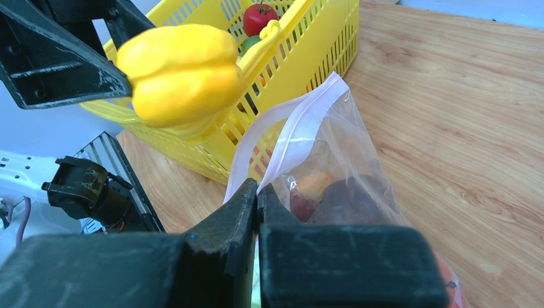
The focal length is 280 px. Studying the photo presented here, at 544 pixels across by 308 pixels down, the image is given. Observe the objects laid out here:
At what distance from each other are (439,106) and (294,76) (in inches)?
10.44

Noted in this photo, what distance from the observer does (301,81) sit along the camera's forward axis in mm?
376

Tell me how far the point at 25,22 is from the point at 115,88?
0.194ft

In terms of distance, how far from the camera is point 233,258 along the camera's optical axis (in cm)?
6.5

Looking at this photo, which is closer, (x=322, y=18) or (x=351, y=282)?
(x=351, y=282)

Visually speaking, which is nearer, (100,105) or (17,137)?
(100,105)

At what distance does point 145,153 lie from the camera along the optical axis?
25.38 inches

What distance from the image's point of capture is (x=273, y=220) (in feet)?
0.29

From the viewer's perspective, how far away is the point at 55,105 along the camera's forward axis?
0.643 ft

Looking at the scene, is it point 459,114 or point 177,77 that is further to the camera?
point 459,114

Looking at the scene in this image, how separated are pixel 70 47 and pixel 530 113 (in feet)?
1.79

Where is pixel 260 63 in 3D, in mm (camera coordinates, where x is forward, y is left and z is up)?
(287, 9, 93)

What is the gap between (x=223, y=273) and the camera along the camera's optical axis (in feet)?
0.17

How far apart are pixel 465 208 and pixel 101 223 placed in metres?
0.60

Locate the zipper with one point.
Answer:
[291,135]

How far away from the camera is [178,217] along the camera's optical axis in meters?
0.50

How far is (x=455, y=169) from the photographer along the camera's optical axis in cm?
38.3

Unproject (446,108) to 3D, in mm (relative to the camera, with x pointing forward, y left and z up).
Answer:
(442, -286, 71)
